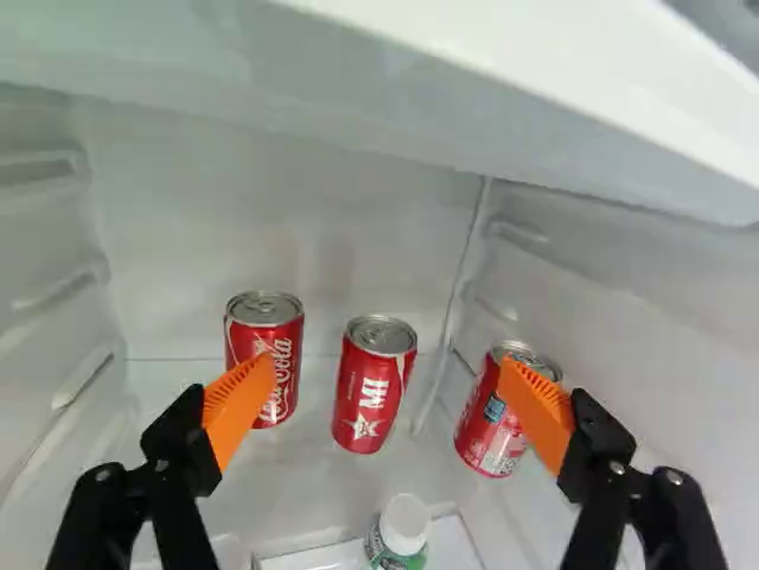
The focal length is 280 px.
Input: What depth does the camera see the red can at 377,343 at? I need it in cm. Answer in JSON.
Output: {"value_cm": 20.3}
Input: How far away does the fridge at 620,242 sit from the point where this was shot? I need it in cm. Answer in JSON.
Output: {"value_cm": 20.2}
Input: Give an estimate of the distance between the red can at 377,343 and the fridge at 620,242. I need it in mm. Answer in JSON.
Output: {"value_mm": 190}
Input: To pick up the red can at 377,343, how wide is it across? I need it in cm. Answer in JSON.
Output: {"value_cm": 5.2}
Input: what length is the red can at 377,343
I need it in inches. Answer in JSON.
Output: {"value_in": 4.4}
